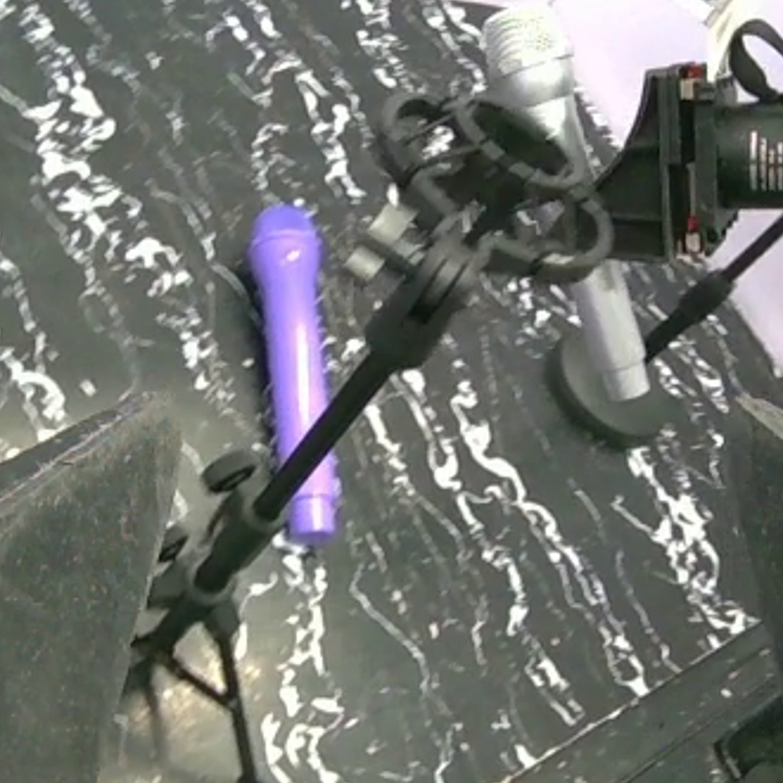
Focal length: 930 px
Where's the silver-grey microphone at (518, 58) relative to the claw, left or right?
Answer: Right.
What's the depth of the black tripod stand at (466, 191) in this frame?
Answer: 12.3 inches.
How far forward, along the gripper's axis, is the silver-grey microphone at (518, 58) from the tips of the jaws?
Answer: 13.4 inches.
Is my end effector aligned on the black tripod stand at (466, 191) inside 2 inches? Return a boolean.
Answer: False
